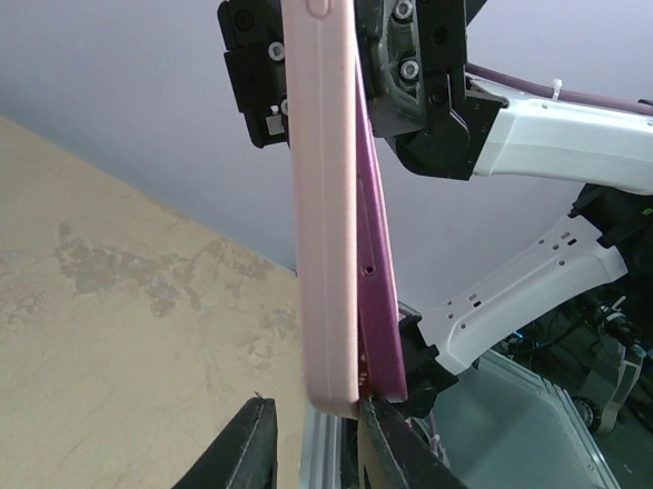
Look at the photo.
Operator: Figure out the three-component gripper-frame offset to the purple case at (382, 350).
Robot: right 1.5 cm, up 1.3 cm, forward 0.9 cm
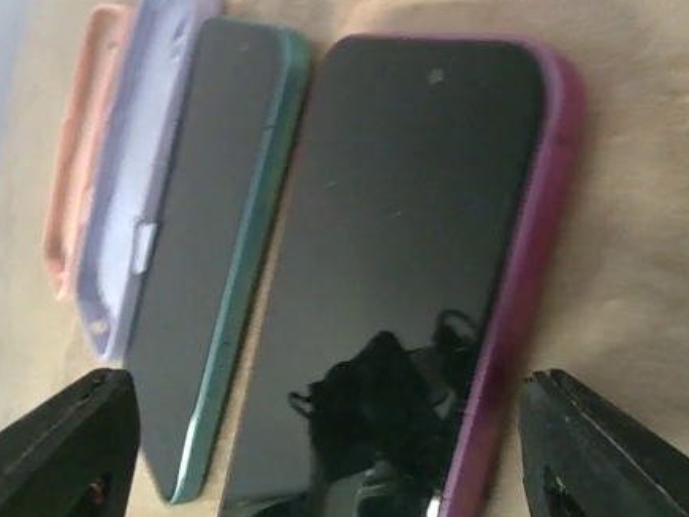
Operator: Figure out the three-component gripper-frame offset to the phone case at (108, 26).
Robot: left 12.4 cm, up 0.3 cm, forward 27.2 cm
